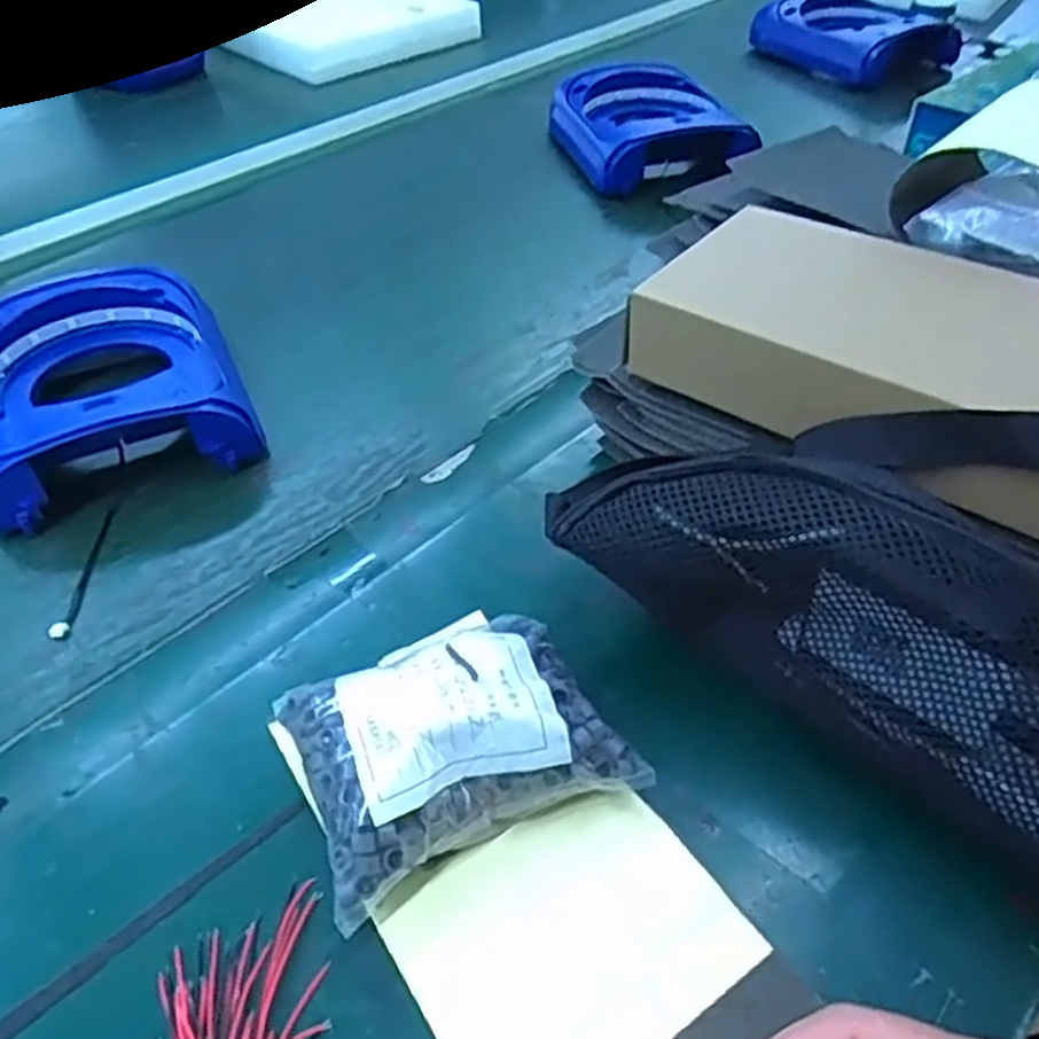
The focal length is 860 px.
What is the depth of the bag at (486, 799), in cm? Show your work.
Endpoints: (336, 928), (653, 768)
Physical span ≈ 15.4 cm
Span in pixels = sqrt((653 - 336)^2 + (928 - 768)^2) = 355 px
Distance = focal length * physical span / span in pixels = 860 * 15.4 / 355 = 37.3 cm
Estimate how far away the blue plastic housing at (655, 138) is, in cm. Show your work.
Endpoints: (549, 134), (759, 134)
Physical span ≈ 21.8 cm
Span in pixels = 759 - 549 = 210 px
Distance = focal length * physical span / span in pixels = 860 * 21.8 / 210 = 89.3 cm
